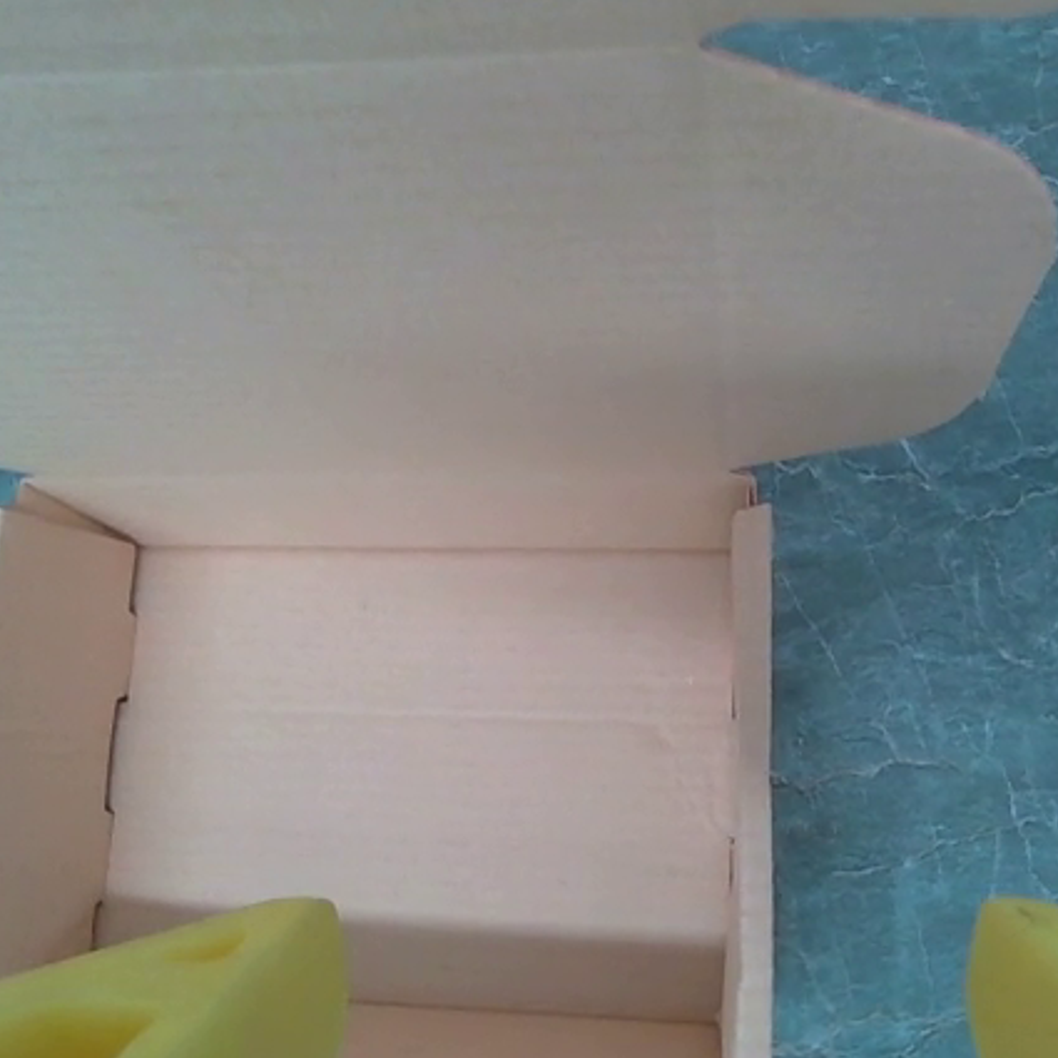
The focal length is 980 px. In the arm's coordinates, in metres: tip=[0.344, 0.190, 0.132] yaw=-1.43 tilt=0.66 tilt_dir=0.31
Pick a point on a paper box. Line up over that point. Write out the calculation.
Paper box: pixel (419, 710)
Where the gripper would land: (726, 846)
Gap right in the picture ≈ -0.069 m
Gap up in the picture ≈ 0.029 m
Picture right, in the arm's axes = (cos(yaw), sin(yaw)) = (cos(-1.43), sin(-1.43)) = (0.140, -0.990)
Picture up, in the arm's axes = (-sin(yaw), cos(yaw)) = (0.990, 0.140)
Move = gap right × picture right + gap up × picture up = -0.069 × (0.140, -0.990) + 0.029 × (0.990, 0.140) = (0.019, 0.072) m
Goal = tip + move = (0.344, 0.190) + (0.019, 0.072) = (0.363, 0.262) m
Length of the move = √(0.019² + 0.072²) = 0.074 m
Lined up before the move (within 0.02 m)? 0.074 ≥ 0.02, so no
